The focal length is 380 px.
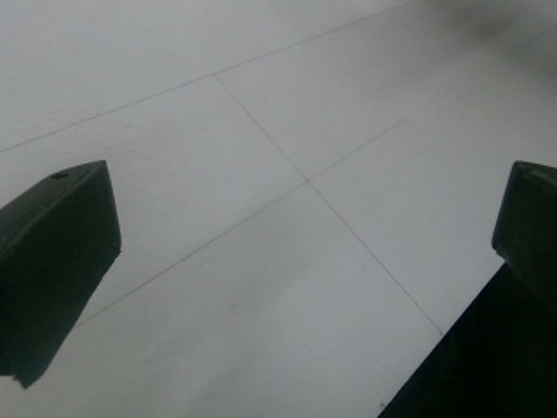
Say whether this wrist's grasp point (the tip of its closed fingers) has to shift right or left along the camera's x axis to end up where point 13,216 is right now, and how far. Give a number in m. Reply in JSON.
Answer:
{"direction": "left", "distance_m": 0.050}

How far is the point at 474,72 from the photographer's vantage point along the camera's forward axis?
1.032 ft

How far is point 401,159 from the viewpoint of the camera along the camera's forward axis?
24.4 centimetres

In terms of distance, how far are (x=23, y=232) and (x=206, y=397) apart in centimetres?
11.9

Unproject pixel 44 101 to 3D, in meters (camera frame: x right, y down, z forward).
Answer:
(-0.124, -0.057, 0.199)

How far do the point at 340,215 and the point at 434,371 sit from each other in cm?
9.1

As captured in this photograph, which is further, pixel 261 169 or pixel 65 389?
pixel 261 169

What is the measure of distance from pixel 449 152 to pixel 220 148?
0.159 metres

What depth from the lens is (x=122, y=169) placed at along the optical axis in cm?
19.2

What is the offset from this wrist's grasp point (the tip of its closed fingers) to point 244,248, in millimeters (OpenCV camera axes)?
(-23, 24, 80)

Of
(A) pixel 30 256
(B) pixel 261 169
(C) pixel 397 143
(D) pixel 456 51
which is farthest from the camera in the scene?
(D) pixel 456 51

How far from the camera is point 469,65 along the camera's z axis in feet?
1.042

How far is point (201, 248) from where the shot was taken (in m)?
0.182

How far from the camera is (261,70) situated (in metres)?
0.251

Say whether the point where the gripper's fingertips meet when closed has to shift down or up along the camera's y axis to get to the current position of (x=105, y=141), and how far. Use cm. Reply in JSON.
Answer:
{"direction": "up", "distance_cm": 3.0}

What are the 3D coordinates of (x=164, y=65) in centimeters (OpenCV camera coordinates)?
(-7.0, -8.8, 23.3)

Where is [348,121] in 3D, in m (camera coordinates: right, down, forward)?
(0.047, -0.058, 0.249)

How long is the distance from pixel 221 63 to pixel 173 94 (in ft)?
0.143

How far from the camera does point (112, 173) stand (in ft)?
0.620

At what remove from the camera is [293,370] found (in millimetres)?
166

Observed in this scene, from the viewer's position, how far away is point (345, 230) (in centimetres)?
20.8

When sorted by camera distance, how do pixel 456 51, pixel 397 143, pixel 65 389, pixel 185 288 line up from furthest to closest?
pixel 456 51 → pixel 397 143 → pixel 185 288 → pixel 65 389

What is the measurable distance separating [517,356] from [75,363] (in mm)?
212

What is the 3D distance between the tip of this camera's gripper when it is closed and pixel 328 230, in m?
0.101

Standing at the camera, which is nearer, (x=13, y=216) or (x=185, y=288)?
(x=13, y=216)

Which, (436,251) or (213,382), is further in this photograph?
(436,251)

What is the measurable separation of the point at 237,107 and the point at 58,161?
102mm
